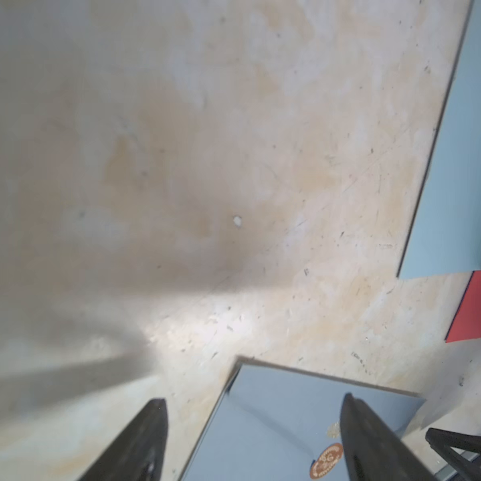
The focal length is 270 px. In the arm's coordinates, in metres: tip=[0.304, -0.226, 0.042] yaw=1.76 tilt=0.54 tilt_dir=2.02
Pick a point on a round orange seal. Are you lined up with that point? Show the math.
Round orange seal: pixel (331, 455)
Going straight down, the gripper lands at: (216, 358)
Gap right in the image ≈ 0.085 m
Gap up in the image ≈ -0.115 m
Image right, in the arm's axes = (cos(yaw), sin(yaw)) = (cos(1.76), sin(1.76)) = (-0.188, 0.982)
Image up, in the arm's axes = (-sin(yaw), cos(yaw)) = (-0.982, -0.188)
Move = gap right * image right + gap up * image up = 0.085 * (-0.188, 0.982) + (-0.115) * (-0.982, -0.188) = (0.097, 0.105) m
New position = tip + move = (0.304, -0.226) + (0.097, 0.105) = (0.401, -0.121) m
Distance to move = sqrt(0.097^2 + 0.105^2) = 0.143 m
Lined up (within 0.02 m)? 0.143 >= 0.02, so no
